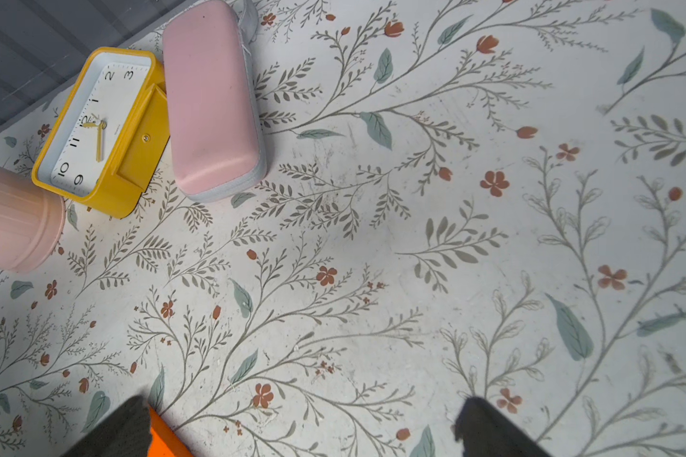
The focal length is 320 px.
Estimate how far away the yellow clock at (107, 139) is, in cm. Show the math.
Physical span ≈ 14.6 cm
Opposite edges: (77, 202), (151, 53)
Apparent span = √((151 - 77)² + (202 - 53)²) = 166 px
Distance from the camera = focal length × physical span / apparent span = 320 × 14.6 / 166 = 28.1 cm
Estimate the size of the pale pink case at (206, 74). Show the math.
Physical span ≈ 17.0 cm
Opposite edges: (196, 6), (224, 197)
Apparent span = √((224 - 196)² + (197 - 6)²) = 193 px
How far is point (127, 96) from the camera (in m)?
0.31
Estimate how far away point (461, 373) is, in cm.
19.5
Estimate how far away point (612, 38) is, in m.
0.22
